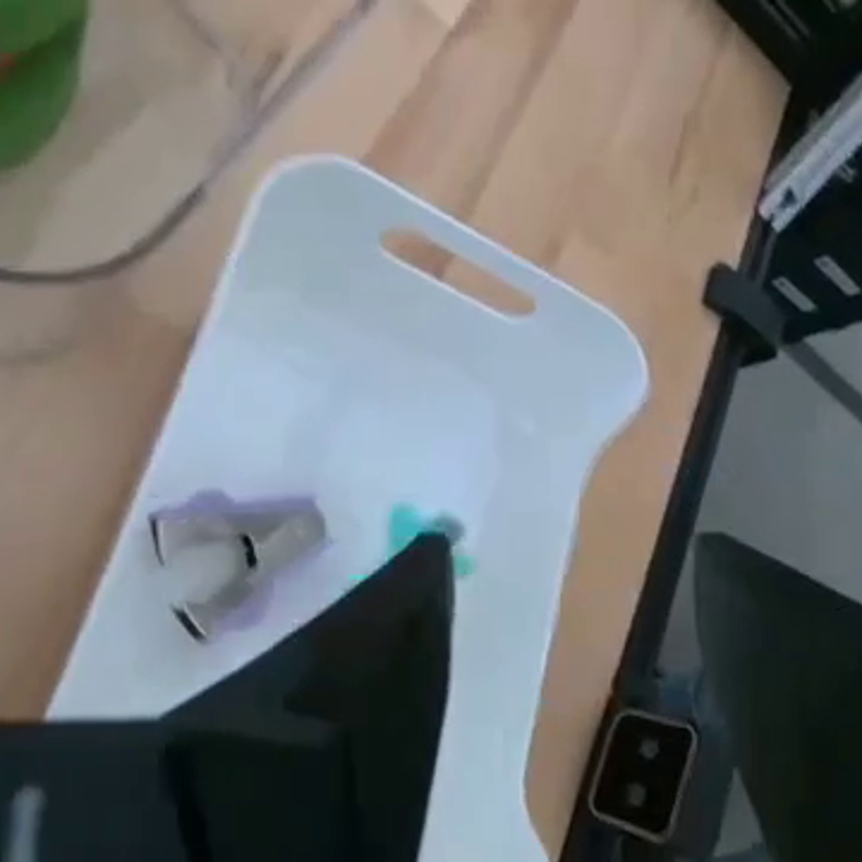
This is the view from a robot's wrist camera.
From the camera's point of view, which way should the gripper move to reach the small clip located at column 276, row 527, left or right?
left

If a wipe transition reveals the image starting from the right edge, is the gripper revealed before or after the small clip located at column 276, row 527?
before

